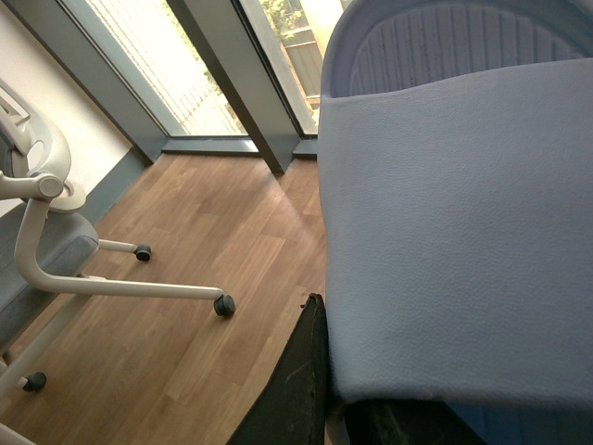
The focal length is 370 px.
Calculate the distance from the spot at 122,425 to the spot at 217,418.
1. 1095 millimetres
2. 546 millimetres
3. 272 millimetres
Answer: 3
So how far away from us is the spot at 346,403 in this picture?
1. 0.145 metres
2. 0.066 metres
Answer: 2
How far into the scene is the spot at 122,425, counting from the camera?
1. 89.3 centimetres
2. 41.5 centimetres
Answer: 1
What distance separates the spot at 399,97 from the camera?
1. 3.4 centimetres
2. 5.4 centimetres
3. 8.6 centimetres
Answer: 3
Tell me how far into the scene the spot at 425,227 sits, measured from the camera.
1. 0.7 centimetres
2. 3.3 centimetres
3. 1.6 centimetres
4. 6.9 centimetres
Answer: 4
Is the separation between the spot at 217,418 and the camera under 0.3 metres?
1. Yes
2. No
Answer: 2
